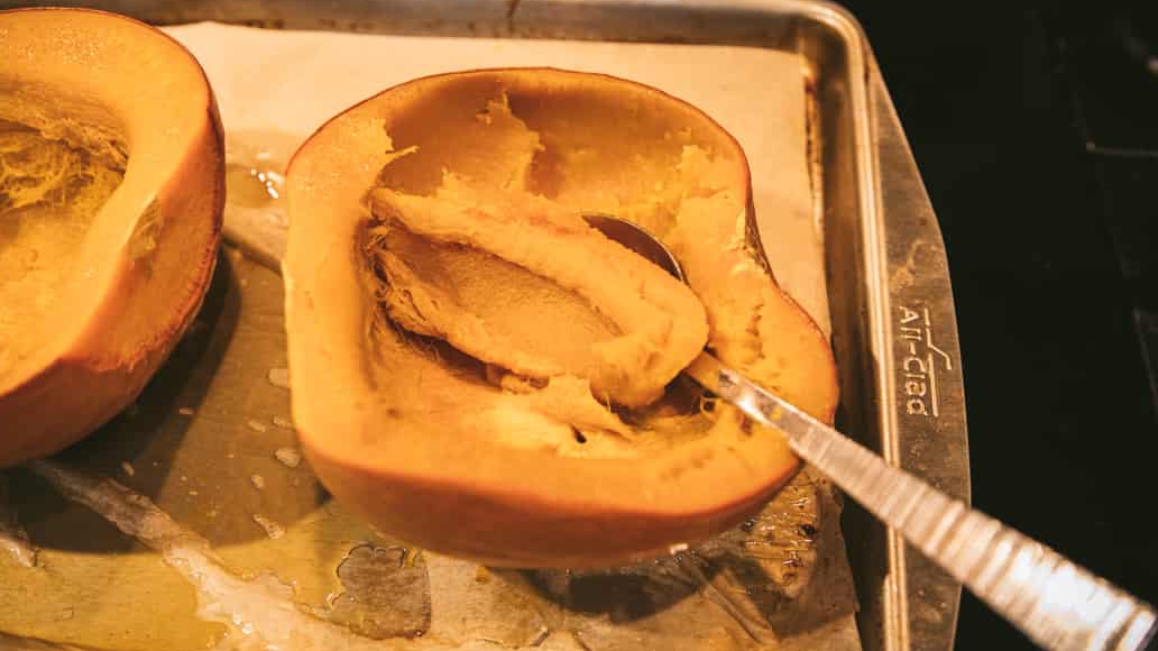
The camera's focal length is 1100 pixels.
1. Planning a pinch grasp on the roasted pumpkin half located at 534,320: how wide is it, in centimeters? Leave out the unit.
17.0
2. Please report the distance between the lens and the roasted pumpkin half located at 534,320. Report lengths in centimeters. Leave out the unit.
34.3
